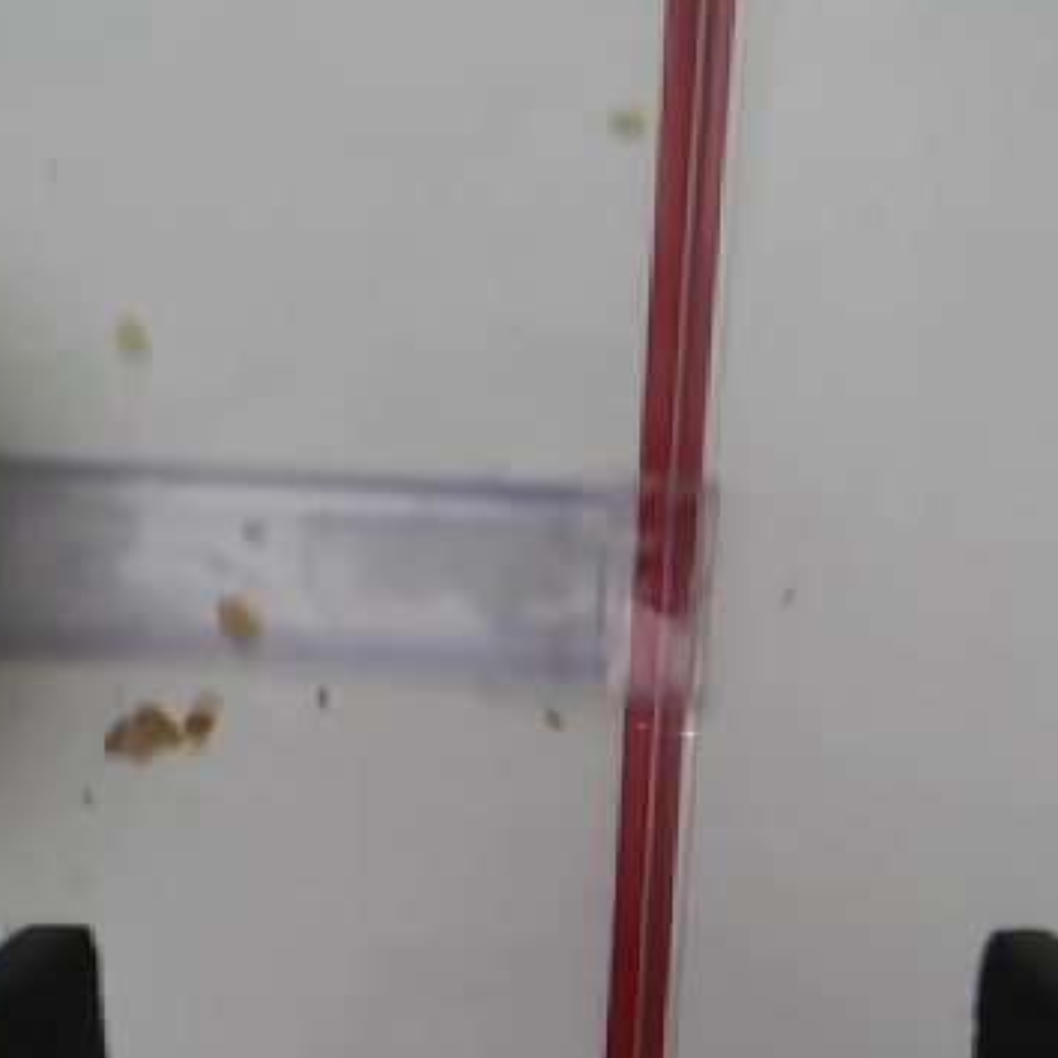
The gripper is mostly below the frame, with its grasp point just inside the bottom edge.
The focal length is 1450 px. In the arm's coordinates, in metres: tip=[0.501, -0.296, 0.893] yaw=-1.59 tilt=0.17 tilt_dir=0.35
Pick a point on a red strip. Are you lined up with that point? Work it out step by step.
Red strip: at (691, 177)
Spot straight below the gripper: (582, 669)
Error right in the image: about 0.015 m
Error up in the image: about 0.078 m
Image right, in the arm's axes = (cos(yaw), sin(yaw)) = (cos(-1.59), sin(-1.59)) = (-0.019, -1.000)
Image up, in the arm's axes = (-sin(yaw), cos(yaw)) = (1.000, -0.019)
Move = error right * image right + error up * image up = 0.015 * (-0.019, -1.000) + 0.078 * (1.000, -0.019) = (0.078, -0.016) m
Target = tip + move = (0.501, -0.296) + (0.078, -0.016) = (0.579, -0.312) m
Distance to move = sqrt(0.078^2 + (-0.016)^2) = 0.080 m
Lined up (within 0.02 m)? 0.080 >= 0.02, so no
